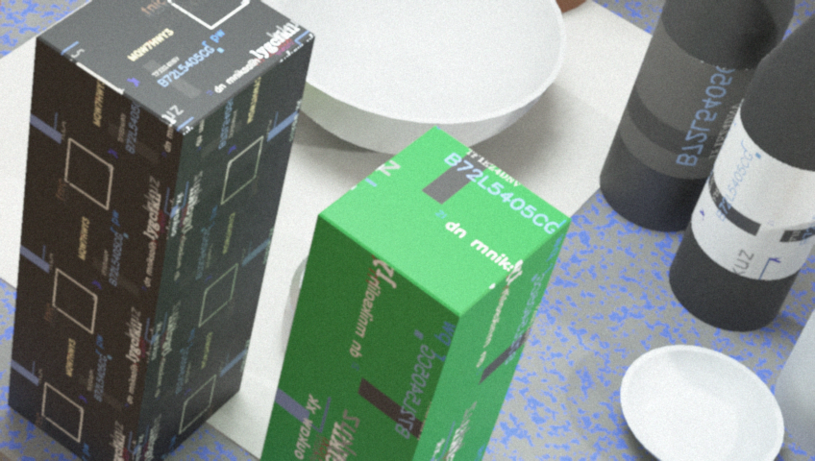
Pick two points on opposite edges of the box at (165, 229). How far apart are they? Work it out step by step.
Actual size ≈ 10.4 cm
Endpoints: (22, 219), (271, 238)
Size in pixels = sqrt((271 - 22)^2 + (238 - 219)^2) = 250 px
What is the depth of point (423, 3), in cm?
106.0
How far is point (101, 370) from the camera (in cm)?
78.3
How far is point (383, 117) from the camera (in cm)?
93.1
